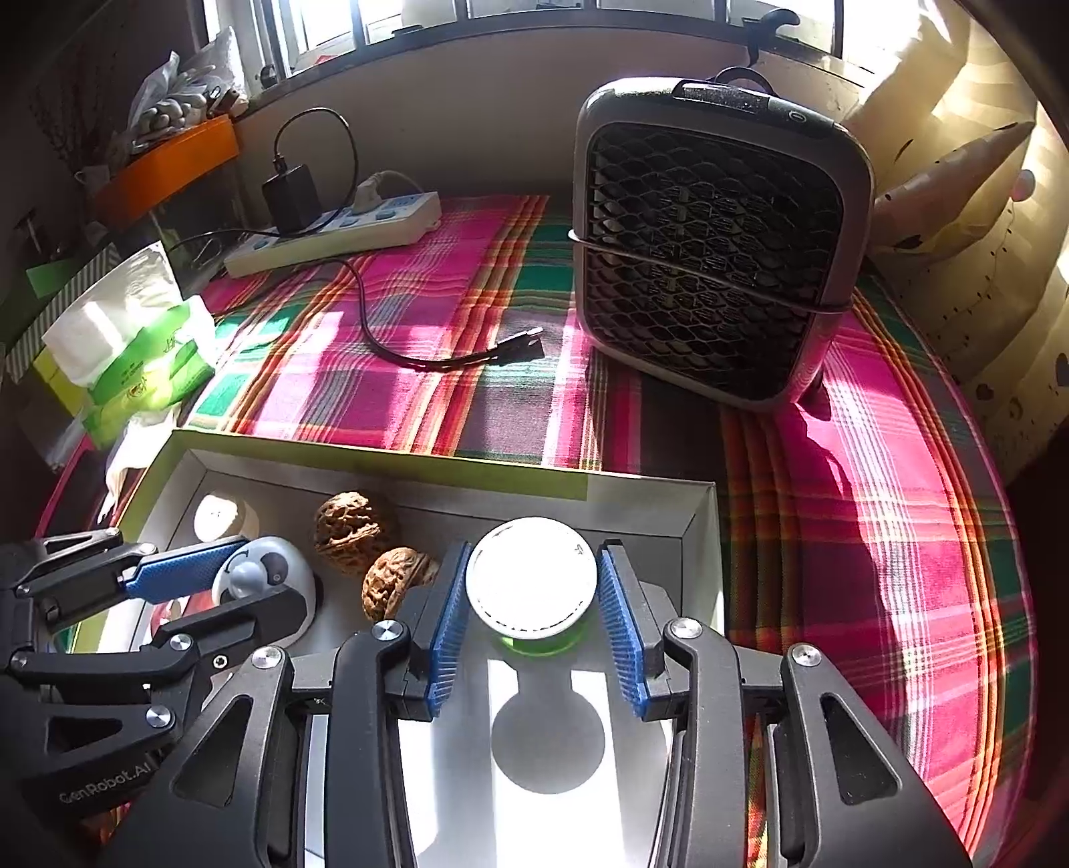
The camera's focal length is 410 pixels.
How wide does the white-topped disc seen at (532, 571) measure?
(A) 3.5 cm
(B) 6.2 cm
(A)
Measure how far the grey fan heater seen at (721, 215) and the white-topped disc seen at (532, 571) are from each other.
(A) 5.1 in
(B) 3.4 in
(A)
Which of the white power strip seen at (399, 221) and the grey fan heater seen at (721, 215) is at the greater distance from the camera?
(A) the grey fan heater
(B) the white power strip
(B)
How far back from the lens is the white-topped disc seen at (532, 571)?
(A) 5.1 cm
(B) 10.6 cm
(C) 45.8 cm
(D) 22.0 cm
(B)
